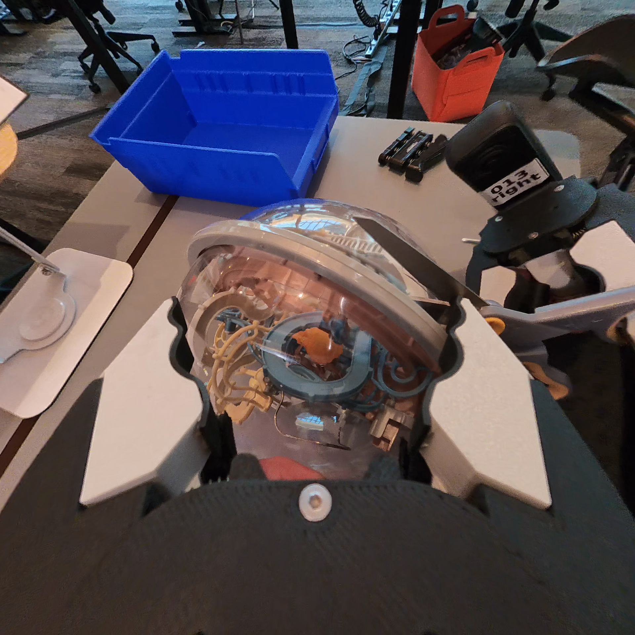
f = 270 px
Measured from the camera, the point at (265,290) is 129 mm away.
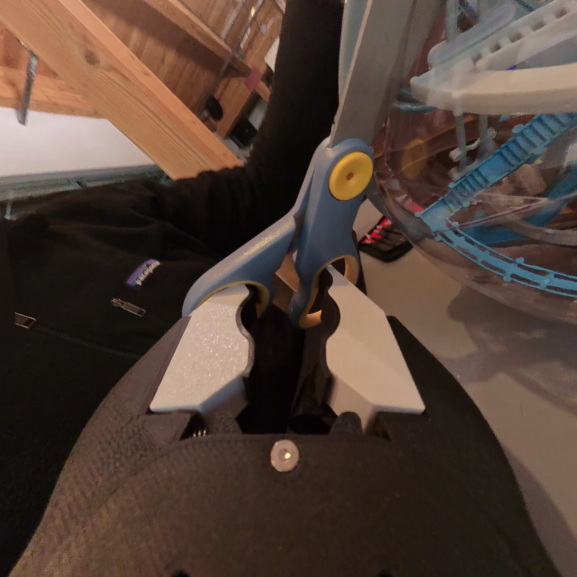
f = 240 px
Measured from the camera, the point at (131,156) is 2746 mm away.
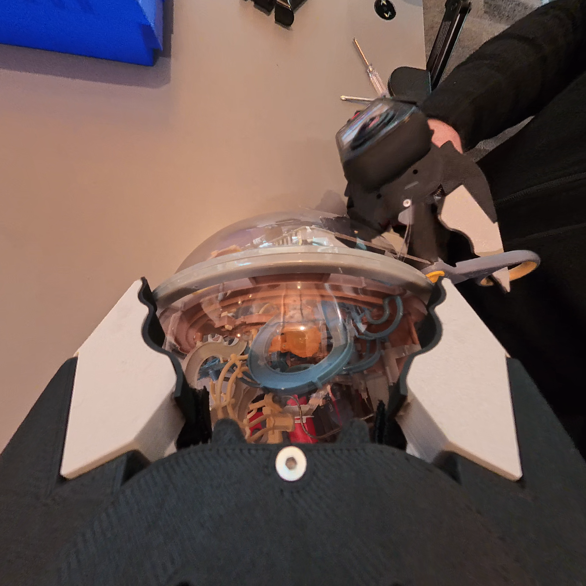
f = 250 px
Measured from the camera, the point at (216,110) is 304 mm away.
